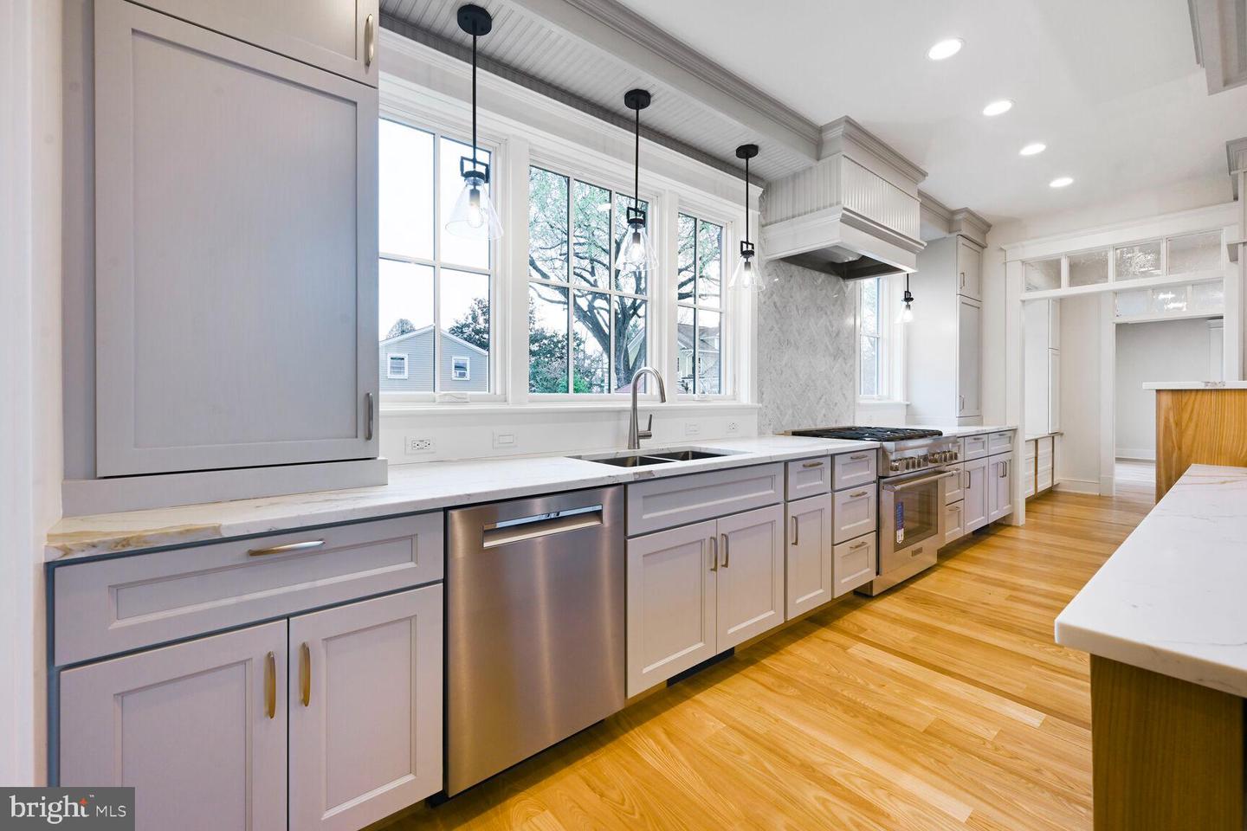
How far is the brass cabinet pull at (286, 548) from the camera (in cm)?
106.4
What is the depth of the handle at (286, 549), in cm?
106.4
